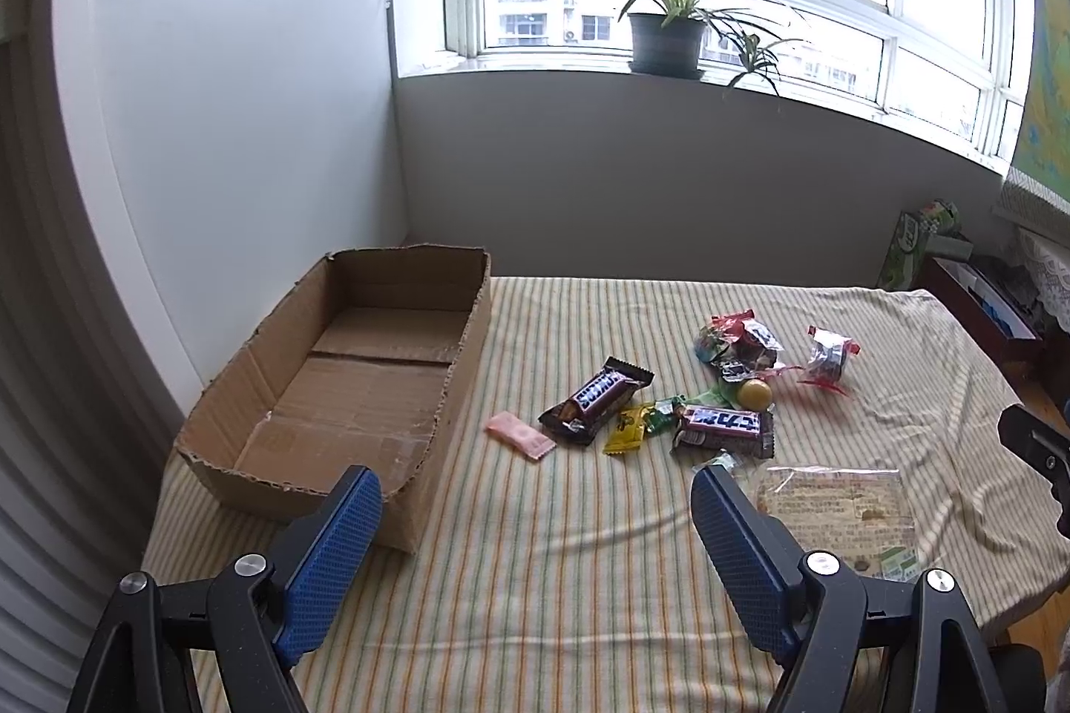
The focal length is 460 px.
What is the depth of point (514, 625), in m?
0.202
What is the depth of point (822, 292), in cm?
46.1
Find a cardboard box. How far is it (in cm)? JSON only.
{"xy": [337, 389], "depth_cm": 33.9}
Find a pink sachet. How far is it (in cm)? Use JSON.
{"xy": [521, 435], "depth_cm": 30.5}
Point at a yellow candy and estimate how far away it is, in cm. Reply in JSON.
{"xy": [628, 429], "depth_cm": 29.9}
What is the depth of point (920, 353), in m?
0.369
